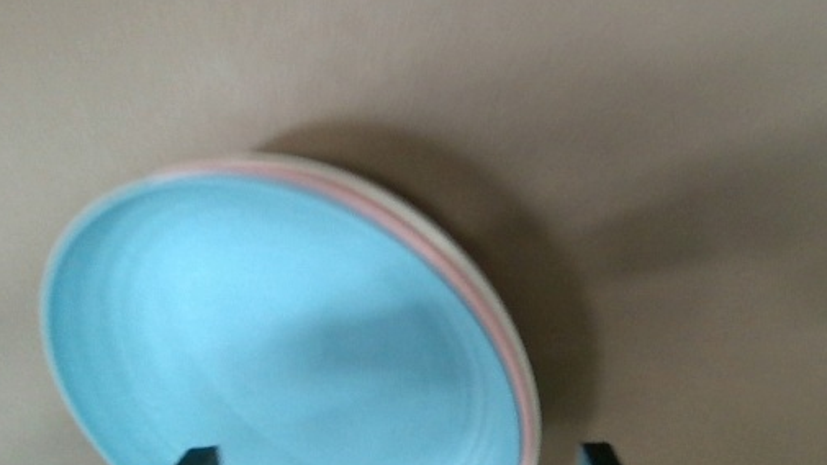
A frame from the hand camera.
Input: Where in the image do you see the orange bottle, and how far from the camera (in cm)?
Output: not found
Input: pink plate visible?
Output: yes
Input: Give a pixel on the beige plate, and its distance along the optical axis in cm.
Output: (513, 362), 20.6 cm
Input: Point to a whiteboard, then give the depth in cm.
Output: not in the image
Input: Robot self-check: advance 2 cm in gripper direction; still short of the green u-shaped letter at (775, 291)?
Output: no green u-shaped letter in this image
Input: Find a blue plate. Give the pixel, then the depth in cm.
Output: (285, 369), 26.1 cm
